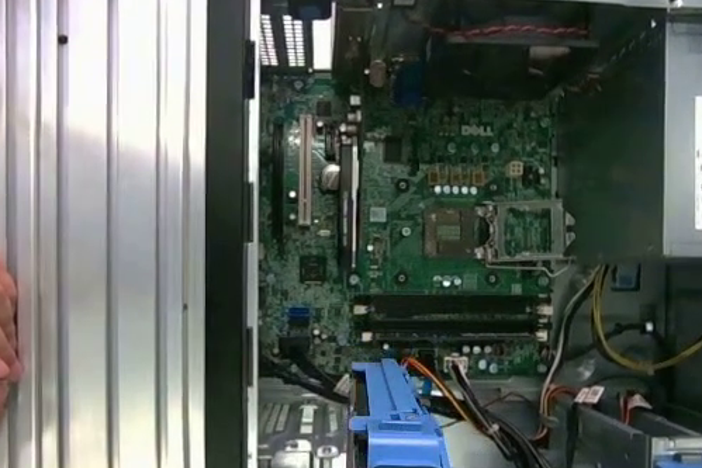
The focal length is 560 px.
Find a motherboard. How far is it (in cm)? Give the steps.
Pixel: (414, 221)
Edges: (409, 353), (414, 107)
Size in the image = sqrt((414 - 409)^2 + (353 - 107)^2) = 246 px
Real size: about 19.9 cm
Distance = focal length * real size / size in the image = 560 * 19.9 / 246 = 45.3 cm
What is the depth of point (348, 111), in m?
0.448
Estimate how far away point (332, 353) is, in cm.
44.8
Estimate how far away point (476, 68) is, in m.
0.357
